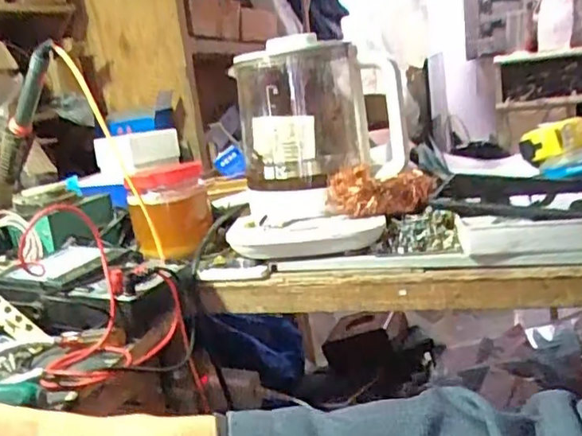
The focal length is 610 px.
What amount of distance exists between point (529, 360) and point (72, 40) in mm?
923

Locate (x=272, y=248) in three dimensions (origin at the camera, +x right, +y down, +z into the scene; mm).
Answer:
(-19, 31, 620)

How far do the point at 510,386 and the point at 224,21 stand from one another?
3.221 ft

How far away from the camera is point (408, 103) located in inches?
105.28

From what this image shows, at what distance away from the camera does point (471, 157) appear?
80.4 cm

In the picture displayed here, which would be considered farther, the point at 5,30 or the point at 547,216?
the point at 5,30

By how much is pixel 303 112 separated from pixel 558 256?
408 mm

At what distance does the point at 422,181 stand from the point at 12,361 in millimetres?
444

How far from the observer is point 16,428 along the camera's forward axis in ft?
0.941

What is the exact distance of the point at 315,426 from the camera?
0.326m

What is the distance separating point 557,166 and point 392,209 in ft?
0.615

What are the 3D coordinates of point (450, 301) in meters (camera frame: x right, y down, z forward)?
(0.144, 0.075, 0.565)

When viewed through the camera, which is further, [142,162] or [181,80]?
[181,80]

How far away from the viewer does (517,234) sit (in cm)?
55.2

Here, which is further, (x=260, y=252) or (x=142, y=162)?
(x=142, y=162)

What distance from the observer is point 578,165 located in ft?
2.227

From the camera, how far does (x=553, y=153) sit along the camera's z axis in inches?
28.53

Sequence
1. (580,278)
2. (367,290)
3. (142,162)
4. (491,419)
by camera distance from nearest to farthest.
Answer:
(491,419) → (580,278) → (367,290) → (142,162)

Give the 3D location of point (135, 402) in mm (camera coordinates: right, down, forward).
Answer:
(-151, 180, 588)

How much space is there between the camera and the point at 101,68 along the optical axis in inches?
44.85

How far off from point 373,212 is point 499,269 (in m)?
0.153

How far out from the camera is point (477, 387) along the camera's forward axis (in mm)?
899

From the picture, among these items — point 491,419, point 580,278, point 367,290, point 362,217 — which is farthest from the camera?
point 362,217
